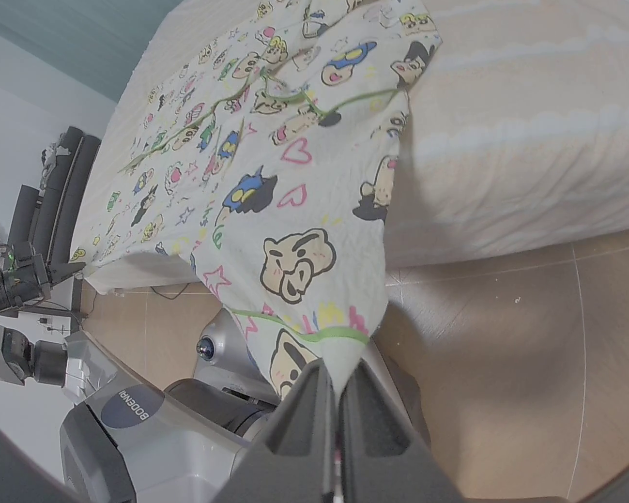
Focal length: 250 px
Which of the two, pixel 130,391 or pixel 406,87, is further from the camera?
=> pixel 130,391
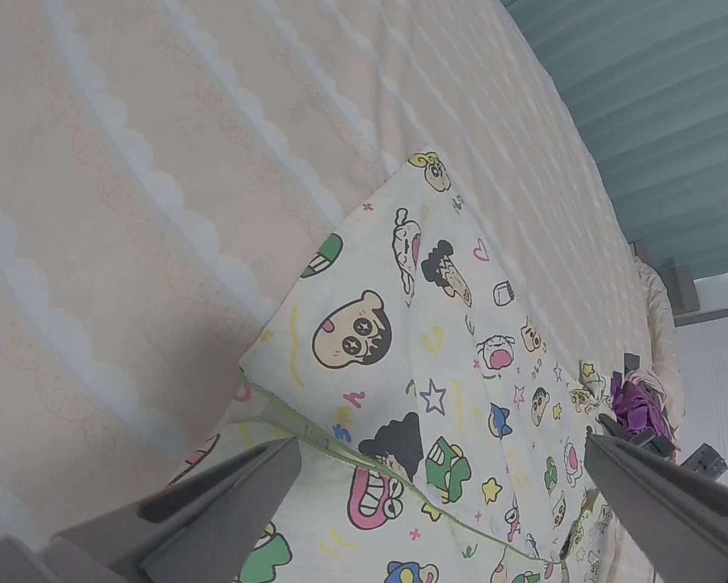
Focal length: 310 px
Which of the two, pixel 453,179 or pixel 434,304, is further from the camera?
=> pixel 453,179
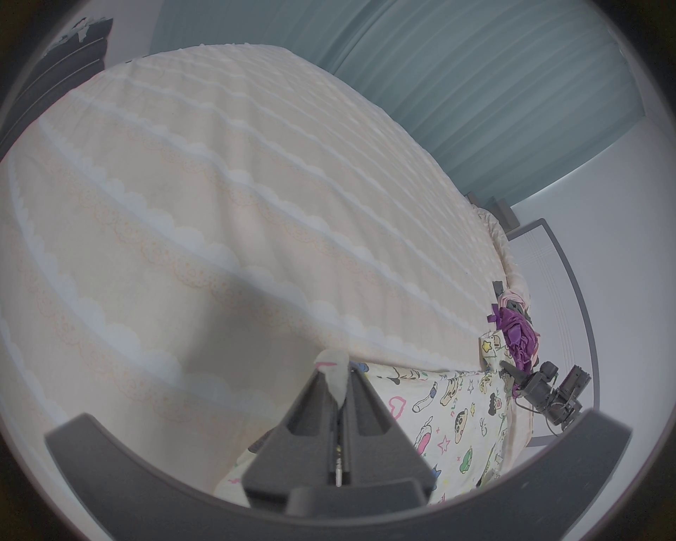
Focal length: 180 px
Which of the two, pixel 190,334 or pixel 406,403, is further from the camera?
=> pixel 406,403
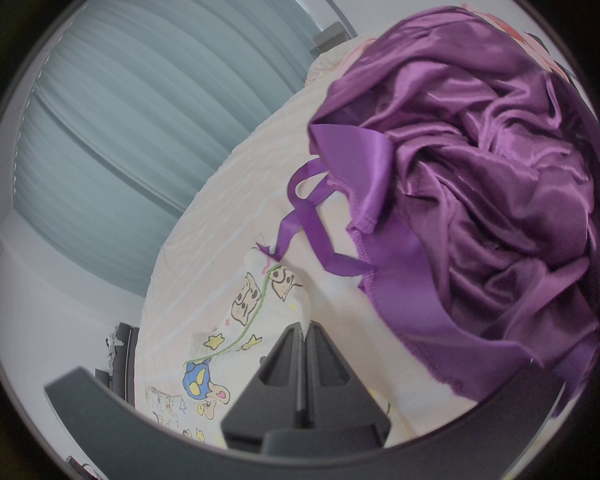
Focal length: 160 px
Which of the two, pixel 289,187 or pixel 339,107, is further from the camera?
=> pixel 289,187
